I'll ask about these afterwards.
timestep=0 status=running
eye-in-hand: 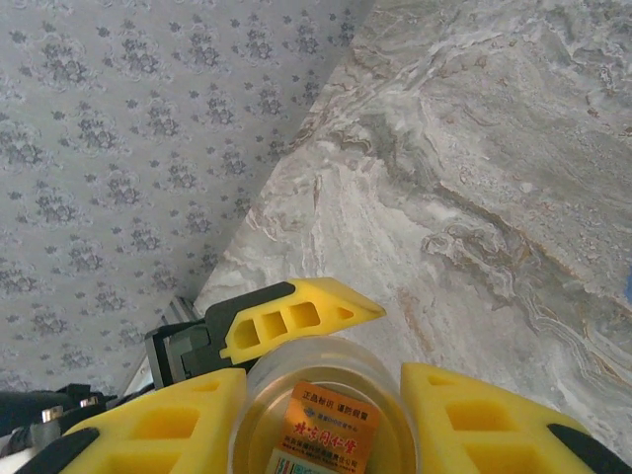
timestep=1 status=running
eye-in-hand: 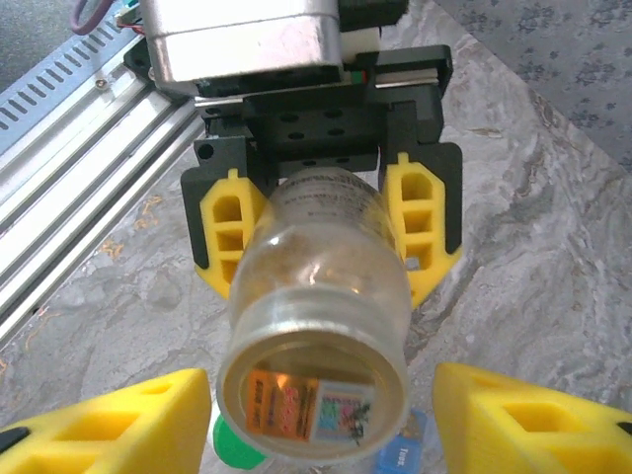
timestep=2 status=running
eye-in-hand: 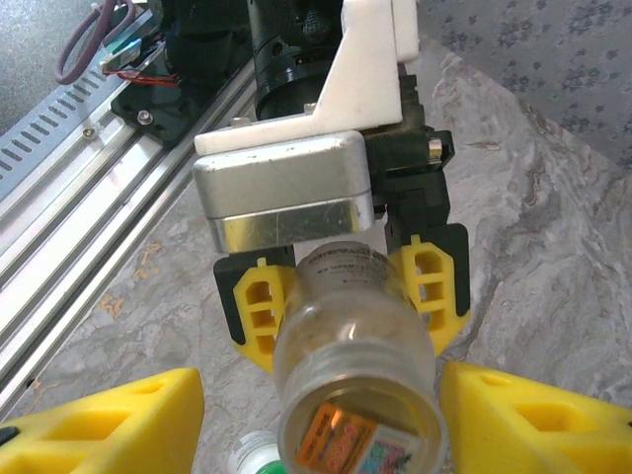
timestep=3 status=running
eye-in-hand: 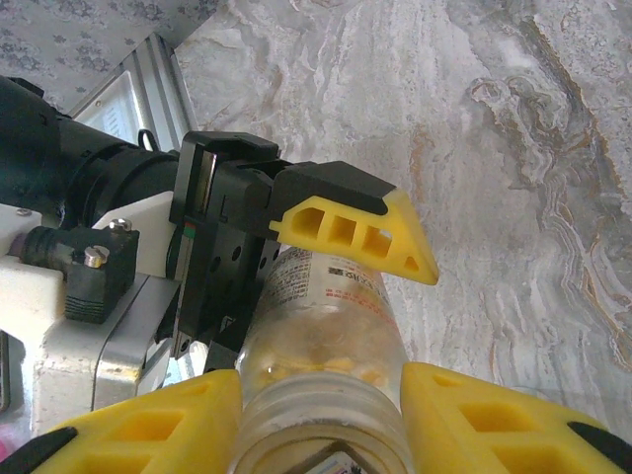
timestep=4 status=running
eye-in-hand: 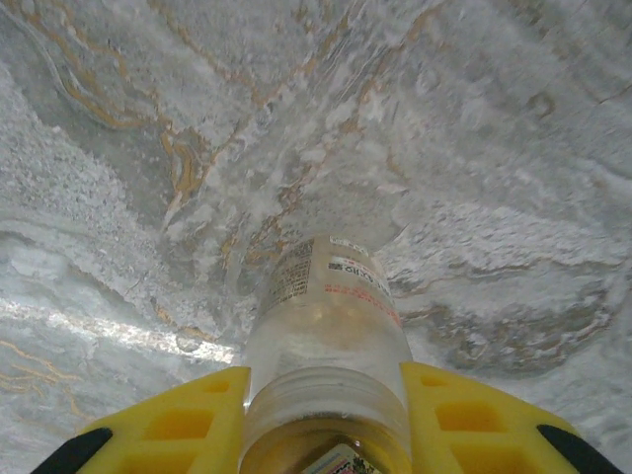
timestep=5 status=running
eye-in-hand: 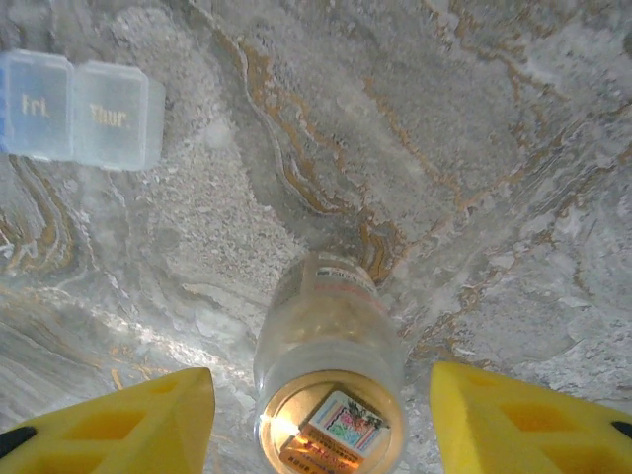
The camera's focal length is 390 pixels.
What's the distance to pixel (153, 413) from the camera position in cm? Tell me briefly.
From the lens, pixel (153, 413) is about 6.9 centimeters away.

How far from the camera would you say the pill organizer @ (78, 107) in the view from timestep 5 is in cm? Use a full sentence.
From where the picture was taken, the pill organizer @ (78, 107) in the view from timestep 5 is about 15.3 centimeters away.

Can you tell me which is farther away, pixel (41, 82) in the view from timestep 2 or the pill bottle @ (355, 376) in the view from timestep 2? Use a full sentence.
Ranking pixel (41, 82) in the view from timestep 2 and the pill bottle @ (355, 376) in the view from timestep 2 by depth, the farther comes out as pixel (41, 82) in the view from timestep 2.

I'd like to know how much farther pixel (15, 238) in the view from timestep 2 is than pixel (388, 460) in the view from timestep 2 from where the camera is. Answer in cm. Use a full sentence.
The depth gap between pixel (388, 460) in the view from timestep 2 and the farther pixel (15, 238) in the view from timestep 2 is 22.2 centimeters.

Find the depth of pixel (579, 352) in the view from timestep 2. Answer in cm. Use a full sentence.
Pixel (579, 352) in the view from timestep 2 sits 43.1 centimeters from the camera.

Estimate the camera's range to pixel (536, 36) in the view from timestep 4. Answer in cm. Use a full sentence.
The distance from the camera to pixel (536, 36) in the view from timestep 4 is 18.5 centimeters.

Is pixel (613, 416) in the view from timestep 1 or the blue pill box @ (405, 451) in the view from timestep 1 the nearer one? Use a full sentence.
From the camera's viewpoint, the closer of pixel (613, 416) in the view from timestep 1 and the blue pill box @ (405, 451) in the view from timestep 1 is pixel (613, 416) in the view from timestep 1.

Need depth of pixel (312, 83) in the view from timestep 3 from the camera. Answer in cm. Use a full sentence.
The range from the camera to pixel (312, 83) in the view from timestep 3 is 40.2 centimeters.

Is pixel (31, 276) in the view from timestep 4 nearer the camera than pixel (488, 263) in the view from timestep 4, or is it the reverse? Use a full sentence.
Checking pixel (31, 276) in the view from timestep 4 against pixel (488, 263) in the view from timestep 4, the one with less depth is pixel (31, 276) in the view from timestep 4.

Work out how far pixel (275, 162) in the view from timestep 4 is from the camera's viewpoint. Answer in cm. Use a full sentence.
Pixel (275, 162) in the view from timestep 4 lies at roughly 18.5 centimeters from the camera.

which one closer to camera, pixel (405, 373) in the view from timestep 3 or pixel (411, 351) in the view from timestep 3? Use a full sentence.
Of pixel (405, 373) in the view from timestep 3 and pixel (411, 351) in the view from timestep 3, nearest the camera position is pixel (405, 373) in the view from timestep 3.

